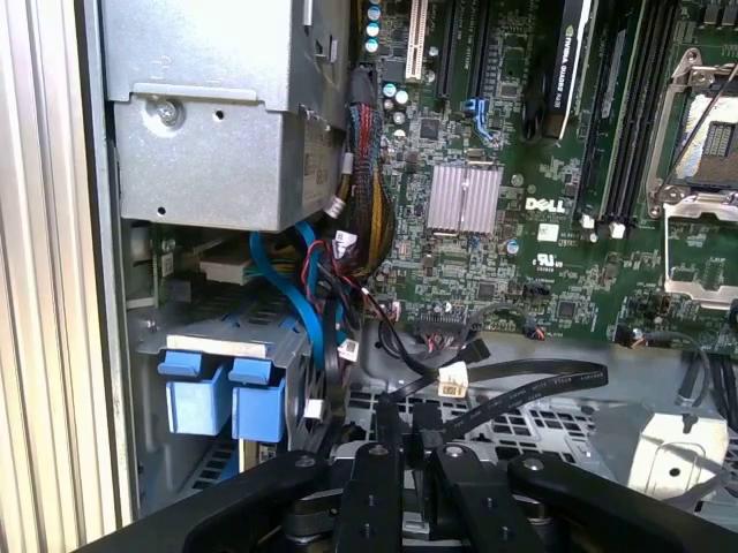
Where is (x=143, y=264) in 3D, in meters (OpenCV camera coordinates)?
(-0.100, -0.007, 0.199)

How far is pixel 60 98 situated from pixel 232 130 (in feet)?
0.193

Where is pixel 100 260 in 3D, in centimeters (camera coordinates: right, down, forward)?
(-10.4, -0.8, 17.4)

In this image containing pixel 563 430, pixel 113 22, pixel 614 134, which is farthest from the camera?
pixel 563 430

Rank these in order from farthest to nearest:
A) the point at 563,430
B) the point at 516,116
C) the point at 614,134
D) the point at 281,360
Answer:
the point at 563,430
the point at 516,116
the point at 614,134
the point at 281,360

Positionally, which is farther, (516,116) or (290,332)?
(516,116)

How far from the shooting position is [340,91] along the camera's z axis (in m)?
0.260

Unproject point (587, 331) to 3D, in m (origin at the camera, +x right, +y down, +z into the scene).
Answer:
(0.155, 0.036, 0.323)

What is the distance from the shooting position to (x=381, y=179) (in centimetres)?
23.2

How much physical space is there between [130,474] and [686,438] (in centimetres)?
28.7

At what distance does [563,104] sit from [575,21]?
0.037 metres

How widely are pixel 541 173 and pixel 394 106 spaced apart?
4.11 inches

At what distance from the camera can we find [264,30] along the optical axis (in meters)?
0.153

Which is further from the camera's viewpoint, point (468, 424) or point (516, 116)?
point (516, 116)

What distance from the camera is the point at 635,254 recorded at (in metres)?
0.305

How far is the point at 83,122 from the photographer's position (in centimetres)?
15.9

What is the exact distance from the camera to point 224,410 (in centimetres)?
21.2

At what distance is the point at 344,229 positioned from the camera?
30.8 centimetres

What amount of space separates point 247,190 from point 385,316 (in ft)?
0.581

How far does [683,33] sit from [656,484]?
264 millimetres

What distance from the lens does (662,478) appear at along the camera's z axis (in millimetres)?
256

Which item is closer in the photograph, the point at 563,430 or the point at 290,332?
the point at 290,332

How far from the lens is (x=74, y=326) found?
17.8 centimetres
